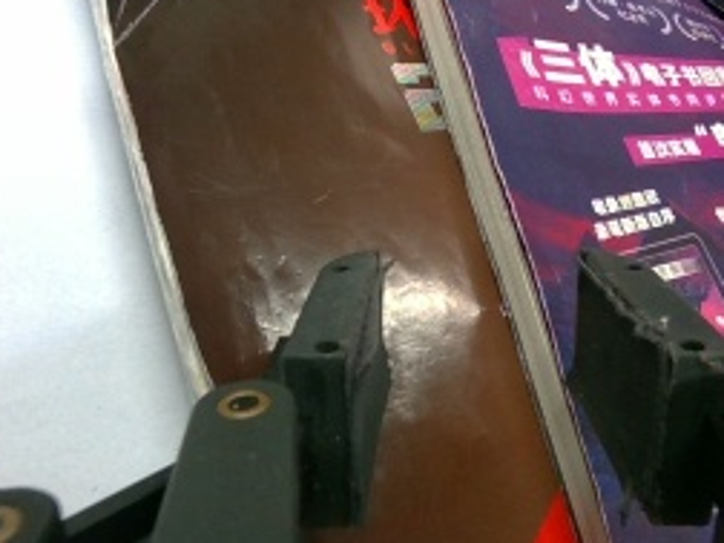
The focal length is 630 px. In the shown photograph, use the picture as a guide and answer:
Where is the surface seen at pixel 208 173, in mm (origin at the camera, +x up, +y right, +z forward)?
(19, -30, 126)

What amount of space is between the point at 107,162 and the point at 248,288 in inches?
1.50

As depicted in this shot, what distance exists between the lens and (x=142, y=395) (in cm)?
10.8

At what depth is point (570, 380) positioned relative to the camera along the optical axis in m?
0.118

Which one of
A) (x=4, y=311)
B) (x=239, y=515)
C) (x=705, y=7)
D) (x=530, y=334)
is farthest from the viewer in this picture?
(x=705, y=7)

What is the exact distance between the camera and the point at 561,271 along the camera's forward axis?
13.7cm

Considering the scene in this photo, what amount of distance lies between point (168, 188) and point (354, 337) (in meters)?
0.062

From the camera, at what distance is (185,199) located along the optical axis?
0.121 m

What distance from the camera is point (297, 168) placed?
13.5cm

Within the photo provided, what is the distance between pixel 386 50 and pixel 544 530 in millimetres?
121

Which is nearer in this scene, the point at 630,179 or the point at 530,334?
the point at 530,334

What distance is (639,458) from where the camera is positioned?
7.8 cm

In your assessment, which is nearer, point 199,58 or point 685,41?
point 199,58

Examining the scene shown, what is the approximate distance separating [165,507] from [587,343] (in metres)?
0.064

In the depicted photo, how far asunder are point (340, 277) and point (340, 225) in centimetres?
4.2

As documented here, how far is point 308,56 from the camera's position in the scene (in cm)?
15.2

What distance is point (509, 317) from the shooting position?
0.136 meters

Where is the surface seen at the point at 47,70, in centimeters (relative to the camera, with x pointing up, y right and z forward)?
(4.0, -6.2, 13.1)

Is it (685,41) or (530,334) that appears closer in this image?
(530,334)

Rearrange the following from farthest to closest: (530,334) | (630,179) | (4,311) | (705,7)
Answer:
(705,7)
(630,179)
(530,334)
(4,311)

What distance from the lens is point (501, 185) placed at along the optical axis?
0.142 m

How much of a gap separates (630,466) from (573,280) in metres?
0.063

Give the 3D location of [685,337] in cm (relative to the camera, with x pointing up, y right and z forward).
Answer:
(-0.8, 3.9, 7.1)
